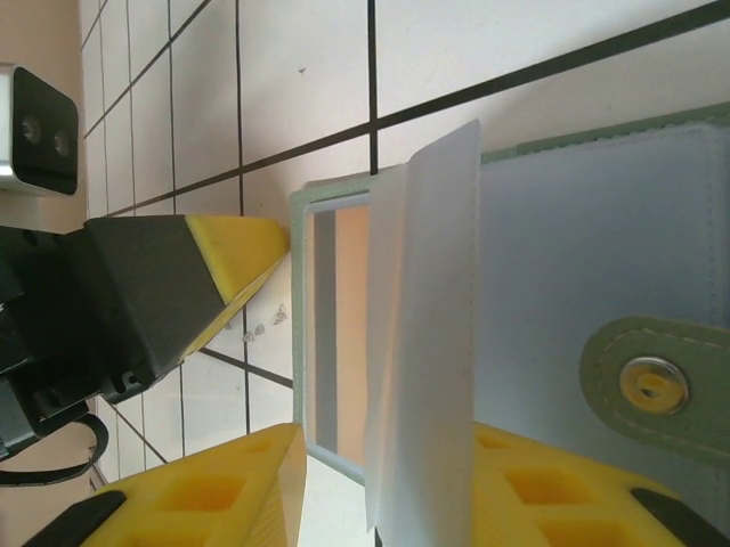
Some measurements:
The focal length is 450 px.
| the surface at x=659, y=261 observed depth | 8.5cm |
| true distance the card holder at x=570, y=228 to the surface at x=659, y=261 | 1.9cm |
| camera proximity the round metal snap button at x=651, y=388 vs the card holder at x=570, y=228 | the round metal snap button |
| camera depth of the surface at x=330, y=361 | 16.1cm |
| the surface at x=162, y=212 depth from viewpoint | 32.5cm |
| est. distance the round metal snap button at x=651, y=388 to the surface at x=649, y=226 | 3.2cm |
